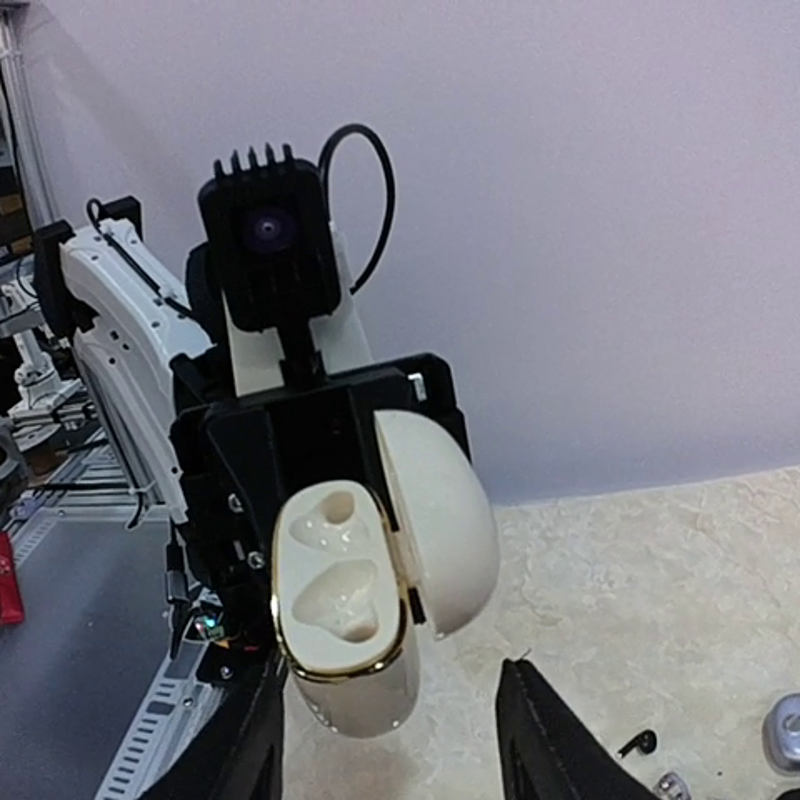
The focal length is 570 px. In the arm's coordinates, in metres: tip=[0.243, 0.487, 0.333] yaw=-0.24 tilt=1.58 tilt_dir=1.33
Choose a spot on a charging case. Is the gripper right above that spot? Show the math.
Charging case: at (349, 570)
Where the gripper would land: (389, 690)
Gap right in the image ~ -0.004 m
Gap up in the image ~ 0.012 m
Image right, in the arm's axes = (cos(yaw), sin(yaw)) = (cos(-0.24), sin(-0.24)) = (0.971, -0.238)
Image up, in the arm's axes = (-sin(yaw), cos(yaw)) = (0.238, 0.971)
Move = gap right * image right + gap up * image up = -0.004 * (0.971, -0.238) + 0.012 * (0.238, 0.971) = (-0.001, 0.013) m
New position = tip + move = (0.243, 0.487) + (-0.001, 0.013) = (0.242, 0.500) m
Length of the move = sqrt((-0.001)**2 + 0.013**2) = 0.013 m
Lined up (within 0.02 m)? 0.013 < 0.02, so yes
